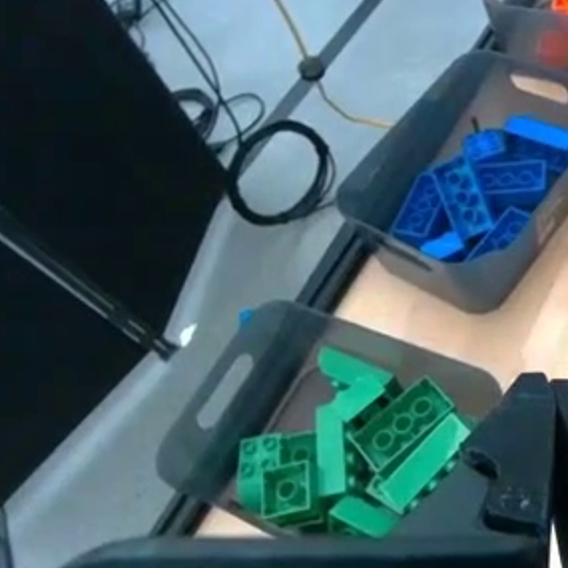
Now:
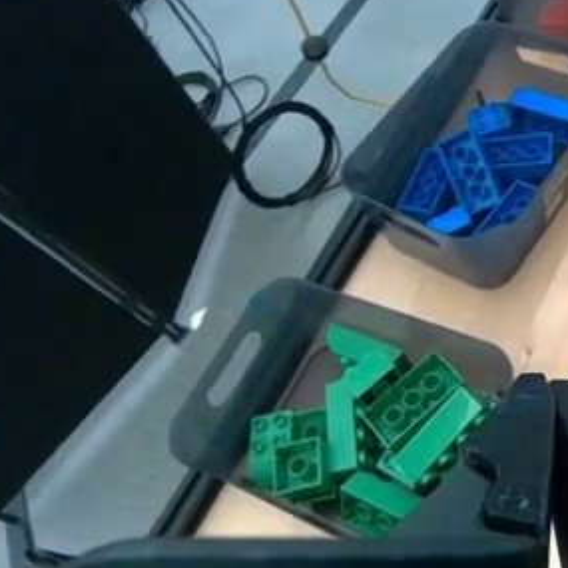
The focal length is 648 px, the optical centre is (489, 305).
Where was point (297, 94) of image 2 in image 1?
[293, 113]
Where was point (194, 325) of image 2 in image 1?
[183, 342]
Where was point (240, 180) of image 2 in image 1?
[233, 197]
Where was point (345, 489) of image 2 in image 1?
[333, 513]
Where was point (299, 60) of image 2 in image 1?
[296, 80]
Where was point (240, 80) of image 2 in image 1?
[236, 98]
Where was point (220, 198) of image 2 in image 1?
[213, 214]
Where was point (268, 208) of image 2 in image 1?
[261, 225]
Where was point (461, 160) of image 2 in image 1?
[455, 185]
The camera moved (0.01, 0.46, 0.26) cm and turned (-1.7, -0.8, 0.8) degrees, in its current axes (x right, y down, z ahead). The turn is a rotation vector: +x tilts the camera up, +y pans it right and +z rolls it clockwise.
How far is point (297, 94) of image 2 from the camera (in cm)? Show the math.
Match in image 1: (293, 113)
Lens distortion: small
Without the rotation = (293, 113) rotated by (1.7, 0.8, -0.8) degrees = (298, 95)
Shift in x = 298 − 297 = 1 px, too small to triangulate
Estimated depth ≈ 196.4 cm
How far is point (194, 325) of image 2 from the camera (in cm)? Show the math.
Match in image 1: (183, 342)
Lens distortion: small
Without the rotation = (183, 342) rotated by (1.7, 0.8, -0.8) degrees = (195, 327)
Shift in y = 327 − 325 = 2 px, too small to triangulate
Estimated depth ≈ 162.7 cm
